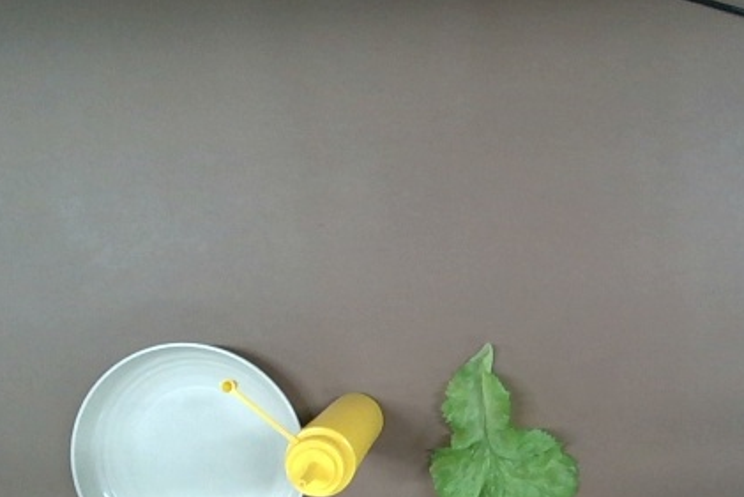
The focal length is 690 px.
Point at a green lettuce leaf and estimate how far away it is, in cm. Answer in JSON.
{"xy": [502, 478], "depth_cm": 57.7}
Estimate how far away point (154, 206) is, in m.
0.57
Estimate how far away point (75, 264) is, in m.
0.58
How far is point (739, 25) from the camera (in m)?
0.56
